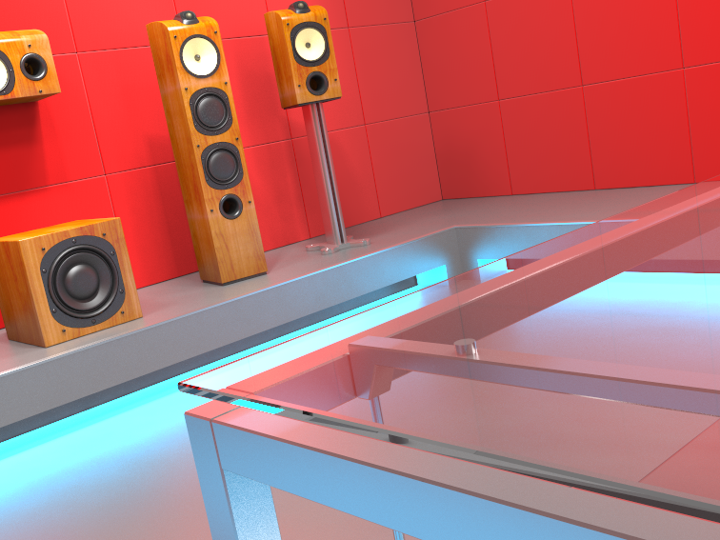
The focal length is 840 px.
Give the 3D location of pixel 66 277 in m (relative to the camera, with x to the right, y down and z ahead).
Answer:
(-0.97, 0.03, 2.78)

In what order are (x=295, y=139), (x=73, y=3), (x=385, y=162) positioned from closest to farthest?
(x=73, y=3), (x=295, y=139), (x=385, y=162)

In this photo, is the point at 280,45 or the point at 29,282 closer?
the point at 29,282

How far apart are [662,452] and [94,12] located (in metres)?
3.61

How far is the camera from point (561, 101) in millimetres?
4152

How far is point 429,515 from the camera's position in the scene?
0.94 feet

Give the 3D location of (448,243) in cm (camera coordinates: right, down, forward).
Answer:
(39, -12, 375)

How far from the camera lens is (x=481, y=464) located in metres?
0.26

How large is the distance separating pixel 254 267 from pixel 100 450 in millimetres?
1143

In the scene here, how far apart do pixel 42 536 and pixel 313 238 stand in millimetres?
2493

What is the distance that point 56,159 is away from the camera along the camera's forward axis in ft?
11.0

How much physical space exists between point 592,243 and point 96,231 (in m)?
2.51

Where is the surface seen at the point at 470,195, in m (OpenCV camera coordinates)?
(0.62, -0.41, 4.72)

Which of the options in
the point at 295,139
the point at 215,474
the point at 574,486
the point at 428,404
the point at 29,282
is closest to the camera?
the point at 574,486

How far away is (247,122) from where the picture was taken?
3.97 meters

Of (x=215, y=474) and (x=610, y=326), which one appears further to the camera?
(x=215, y=474)

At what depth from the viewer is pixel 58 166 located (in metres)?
3.37

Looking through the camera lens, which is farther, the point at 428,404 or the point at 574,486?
the point at 428,404

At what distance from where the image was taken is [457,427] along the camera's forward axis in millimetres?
284

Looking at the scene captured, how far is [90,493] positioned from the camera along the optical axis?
6.90 feet

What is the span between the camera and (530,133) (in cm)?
432

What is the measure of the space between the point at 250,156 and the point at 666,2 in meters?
1.95

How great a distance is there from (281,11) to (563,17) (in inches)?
54.8
